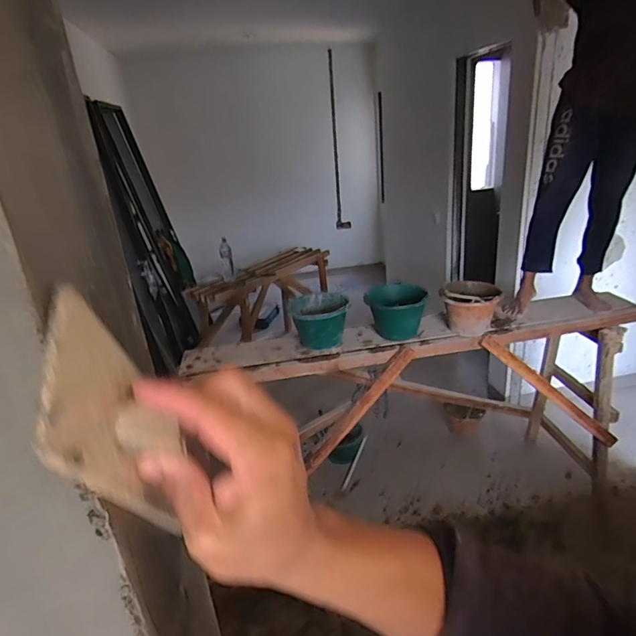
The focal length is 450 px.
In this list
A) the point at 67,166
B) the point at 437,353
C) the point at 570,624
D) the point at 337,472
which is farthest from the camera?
the point at 337,472

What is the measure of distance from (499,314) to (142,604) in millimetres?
1980

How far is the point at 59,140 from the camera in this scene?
8.72 inches

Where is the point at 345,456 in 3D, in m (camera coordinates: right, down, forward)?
(0.152, 0.778, 2.500)

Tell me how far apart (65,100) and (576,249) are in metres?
2.382

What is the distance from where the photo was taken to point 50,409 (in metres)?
0.160

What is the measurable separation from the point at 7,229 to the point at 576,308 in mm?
2320

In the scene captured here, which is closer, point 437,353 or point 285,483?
point 285,483

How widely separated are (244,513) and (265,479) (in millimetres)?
21

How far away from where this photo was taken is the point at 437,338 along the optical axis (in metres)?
1.868

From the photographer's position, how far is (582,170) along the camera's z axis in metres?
1.938

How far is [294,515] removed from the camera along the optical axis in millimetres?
248

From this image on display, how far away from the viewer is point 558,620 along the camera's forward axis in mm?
278

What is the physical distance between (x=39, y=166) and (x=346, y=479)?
2482 mm

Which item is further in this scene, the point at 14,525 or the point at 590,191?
the point at 590,191

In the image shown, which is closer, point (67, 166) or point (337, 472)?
point (67, 166)

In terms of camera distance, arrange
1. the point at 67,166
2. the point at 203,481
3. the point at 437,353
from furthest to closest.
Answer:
the point at 437,353, the point at 203,481, the point at 67,166

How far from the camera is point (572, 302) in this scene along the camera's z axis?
2.232 m

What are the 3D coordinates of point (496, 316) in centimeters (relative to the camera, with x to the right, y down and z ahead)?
(79.7, -0.4, 199.4)

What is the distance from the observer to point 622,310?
80.10 inches

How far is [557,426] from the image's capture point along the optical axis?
101.67 inches

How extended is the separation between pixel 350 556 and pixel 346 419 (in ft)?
5.421

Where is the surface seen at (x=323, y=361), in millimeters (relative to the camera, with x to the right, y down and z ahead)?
(20, 178, 1810)
